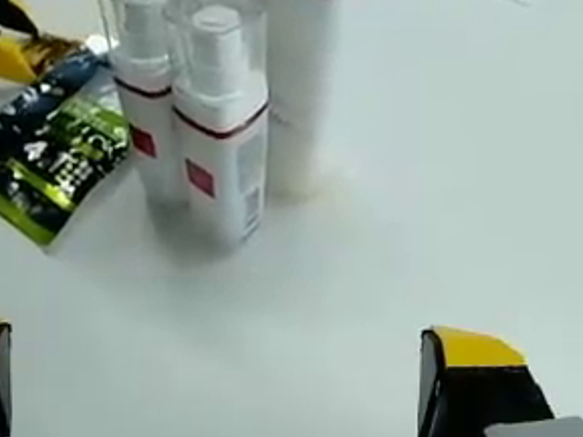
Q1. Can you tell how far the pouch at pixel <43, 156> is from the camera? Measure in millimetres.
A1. 222mm

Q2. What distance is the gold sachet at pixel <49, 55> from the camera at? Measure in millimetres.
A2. 278mm

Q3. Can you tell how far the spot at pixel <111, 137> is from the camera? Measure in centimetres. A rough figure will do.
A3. 23cm

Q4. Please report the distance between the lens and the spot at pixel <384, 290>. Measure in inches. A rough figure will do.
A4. 8in

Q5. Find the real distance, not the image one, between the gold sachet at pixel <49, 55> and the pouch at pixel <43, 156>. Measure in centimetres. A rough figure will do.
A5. 12cm

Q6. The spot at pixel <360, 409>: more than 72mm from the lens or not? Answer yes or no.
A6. yes

